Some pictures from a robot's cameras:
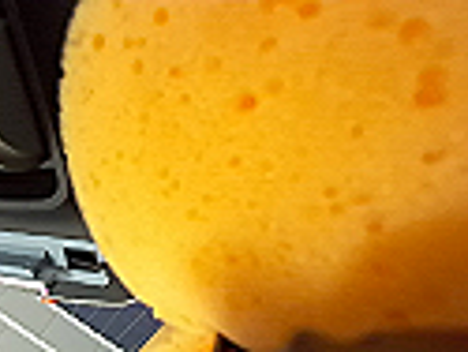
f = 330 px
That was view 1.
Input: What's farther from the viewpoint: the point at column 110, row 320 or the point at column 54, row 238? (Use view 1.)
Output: the point at column 110, row 320
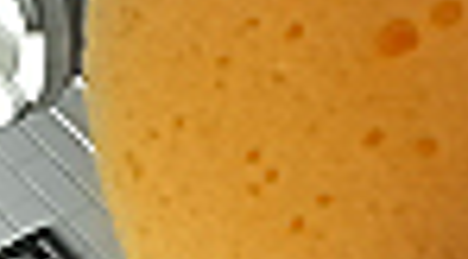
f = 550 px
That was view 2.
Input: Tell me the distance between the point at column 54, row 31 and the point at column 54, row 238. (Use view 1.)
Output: 21.4 centimetres
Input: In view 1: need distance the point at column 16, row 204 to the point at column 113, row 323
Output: 82.2 centimetres
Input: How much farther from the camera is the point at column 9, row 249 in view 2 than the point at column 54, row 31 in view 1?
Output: 84.6 centimetres
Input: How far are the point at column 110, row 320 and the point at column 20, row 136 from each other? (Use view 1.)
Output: 91.2 centimetres
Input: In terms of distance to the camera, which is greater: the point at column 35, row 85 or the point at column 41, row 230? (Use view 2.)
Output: the point at column 41, row 230
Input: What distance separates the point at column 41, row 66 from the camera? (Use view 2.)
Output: 69.9 centimetres
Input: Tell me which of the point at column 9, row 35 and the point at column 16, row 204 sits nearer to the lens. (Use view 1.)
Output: the point at column 9, row 35
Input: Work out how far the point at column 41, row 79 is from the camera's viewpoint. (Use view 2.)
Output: 71.0 centimetres
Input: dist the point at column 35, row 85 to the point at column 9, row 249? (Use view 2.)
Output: 48.6 centimetres
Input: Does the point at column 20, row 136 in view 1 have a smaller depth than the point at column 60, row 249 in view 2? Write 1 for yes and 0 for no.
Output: 1
